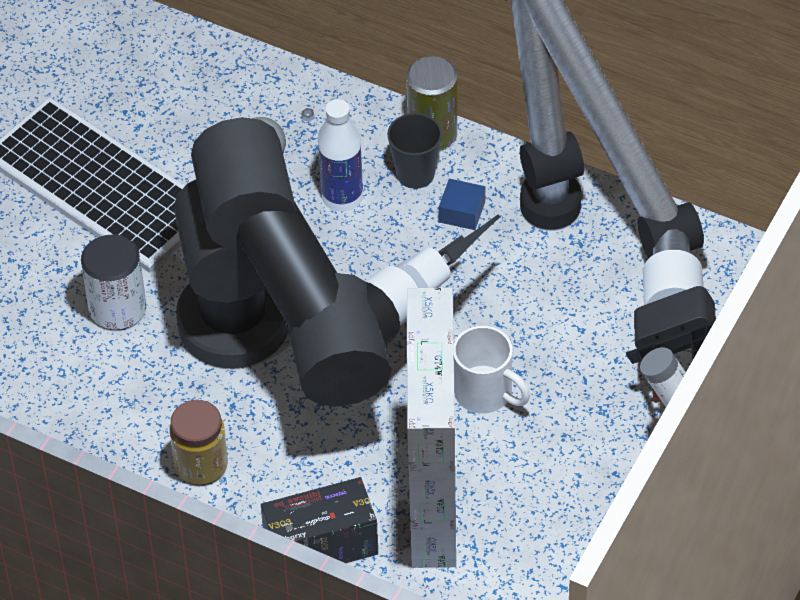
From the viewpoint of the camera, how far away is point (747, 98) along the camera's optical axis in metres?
5.139

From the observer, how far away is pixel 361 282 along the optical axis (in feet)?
12.616

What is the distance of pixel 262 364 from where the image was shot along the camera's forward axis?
403.1 cm

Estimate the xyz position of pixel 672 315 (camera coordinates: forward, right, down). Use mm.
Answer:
(3902, 332, 19)

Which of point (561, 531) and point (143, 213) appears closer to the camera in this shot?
point (561, 531)

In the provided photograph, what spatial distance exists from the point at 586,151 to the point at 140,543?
1618 mm

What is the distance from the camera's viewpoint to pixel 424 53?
5212 millimetres

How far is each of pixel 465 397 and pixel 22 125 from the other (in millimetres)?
742

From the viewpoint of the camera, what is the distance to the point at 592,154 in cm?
507.5

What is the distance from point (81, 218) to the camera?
13.653 feet

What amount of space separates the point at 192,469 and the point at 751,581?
30.87 inches

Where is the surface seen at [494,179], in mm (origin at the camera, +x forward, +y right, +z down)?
(4205, 124, -158)

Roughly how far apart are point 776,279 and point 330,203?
0.780 metres

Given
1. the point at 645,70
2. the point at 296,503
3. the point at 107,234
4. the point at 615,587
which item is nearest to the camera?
the point at 615,587

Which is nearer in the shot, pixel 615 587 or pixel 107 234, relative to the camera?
pixel 615 587

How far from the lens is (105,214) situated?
416.5cm

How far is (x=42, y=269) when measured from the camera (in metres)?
4.130
